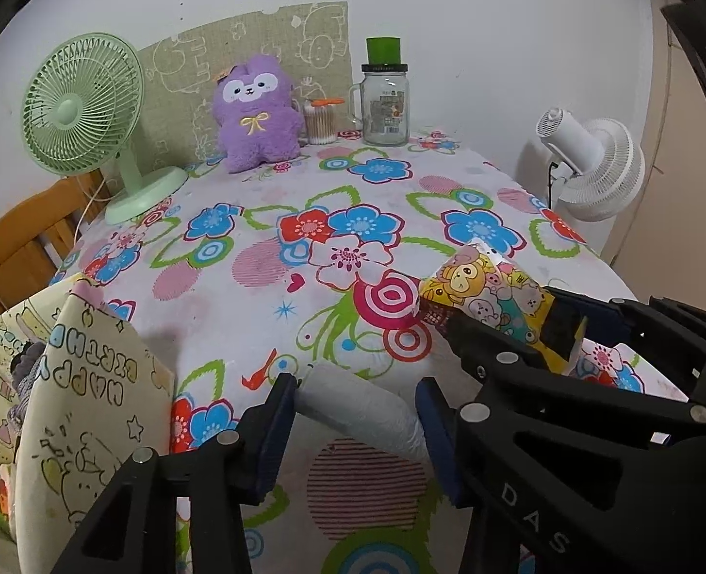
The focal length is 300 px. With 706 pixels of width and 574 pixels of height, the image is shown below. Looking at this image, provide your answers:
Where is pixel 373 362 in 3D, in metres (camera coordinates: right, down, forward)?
(0.012, 0.045, 0.172)

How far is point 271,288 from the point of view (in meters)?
0.22

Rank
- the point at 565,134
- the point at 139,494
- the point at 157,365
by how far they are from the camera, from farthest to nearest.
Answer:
the point at 565,134
the point at 157,365
the point at 139,494

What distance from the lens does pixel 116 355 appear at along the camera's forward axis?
0.11 meters

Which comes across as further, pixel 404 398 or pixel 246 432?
pixel 404 398

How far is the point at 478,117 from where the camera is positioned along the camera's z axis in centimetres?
57.4

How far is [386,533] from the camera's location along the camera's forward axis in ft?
0.33

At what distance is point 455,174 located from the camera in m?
0.36

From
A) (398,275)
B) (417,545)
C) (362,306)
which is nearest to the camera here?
(417,545)

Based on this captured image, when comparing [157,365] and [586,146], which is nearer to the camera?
[157,365]

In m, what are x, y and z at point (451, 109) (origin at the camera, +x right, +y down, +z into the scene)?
(0.216, -0.396, 0.555)

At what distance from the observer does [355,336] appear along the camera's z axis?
0.612 feet

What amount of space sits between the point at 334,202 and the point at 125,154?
385 millimetres

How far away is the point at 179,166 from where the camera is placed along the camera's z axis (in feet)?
1.67

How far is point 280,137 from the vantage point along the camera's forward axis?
0.41 metres

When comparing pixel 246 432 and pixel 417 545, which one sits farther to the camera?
pixel 417 545

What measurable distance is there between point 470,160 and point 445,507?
439mm

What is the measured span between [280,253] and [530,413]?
0.23 meters

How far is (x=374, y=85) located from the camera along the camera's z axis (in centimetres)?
38.8

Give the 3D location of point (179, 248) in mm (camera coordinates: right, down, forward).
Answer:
(-186, -44, 282)

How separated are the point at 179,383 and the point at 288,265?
0.13 m

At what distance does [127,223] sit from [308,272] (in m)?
0.36

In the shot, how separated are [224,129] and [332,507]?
0.49 metres
